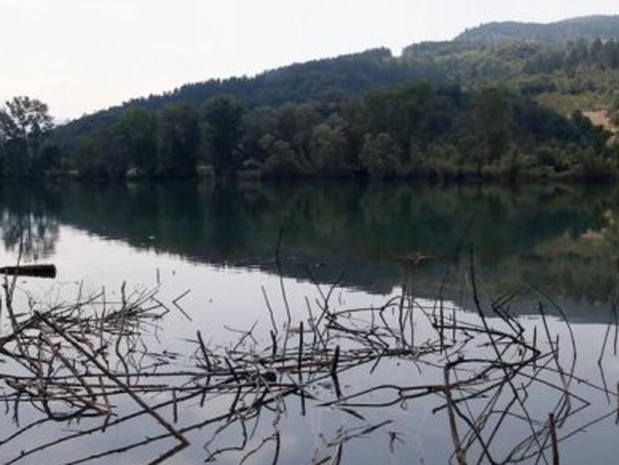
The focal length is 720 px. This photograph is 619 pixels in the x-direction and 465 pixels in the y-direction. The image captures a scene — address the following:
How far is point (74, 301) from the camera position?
1845 cm

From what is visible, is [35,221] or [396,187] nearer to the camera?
[35,221]

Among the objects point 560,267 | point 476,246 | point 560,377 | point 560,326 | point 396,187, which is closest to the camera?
point 560,377

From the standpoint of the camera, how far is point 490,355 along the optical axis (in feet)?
45.1

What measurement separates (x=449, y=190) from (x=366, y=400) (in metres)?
61.2

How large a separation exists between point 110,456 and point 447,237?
26.1 meters

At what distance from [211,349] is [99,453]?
15.9ft

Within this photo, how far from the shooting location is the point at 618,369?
13176 millimetres

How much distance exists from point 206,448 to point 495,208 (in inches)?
1699

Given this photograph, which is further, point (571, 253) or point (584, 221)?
point (584, 221)

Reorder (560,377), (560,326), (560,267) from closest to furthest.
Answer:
(560,377), (560,326), (560,267)

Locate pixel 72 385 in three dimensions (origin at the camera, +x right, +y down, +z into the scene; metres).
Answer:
(-3.50, 2.24, 10.61)

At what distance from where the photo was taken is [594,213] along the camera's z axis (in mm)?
45457

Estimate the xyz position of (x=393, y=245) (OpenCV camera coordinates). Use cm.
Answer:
(341, 49, 3017)

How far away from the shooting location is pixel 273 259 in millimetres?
25750

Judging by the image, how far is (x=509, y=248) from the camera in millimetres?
29357

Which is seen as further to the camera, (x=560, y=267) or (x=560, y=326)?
(x=560, y=267)

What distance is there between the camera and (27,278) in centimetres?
2258

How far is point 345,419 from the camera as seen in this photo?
1049 centimetres

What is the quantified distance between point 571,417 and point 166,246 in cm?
2174

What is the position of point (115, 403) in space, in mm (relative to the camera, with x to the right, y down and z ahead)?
(-2959, 2578, 10982)

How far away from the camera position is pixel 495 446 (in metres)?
9.60

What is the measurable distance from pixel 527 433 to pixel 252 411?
3822mm
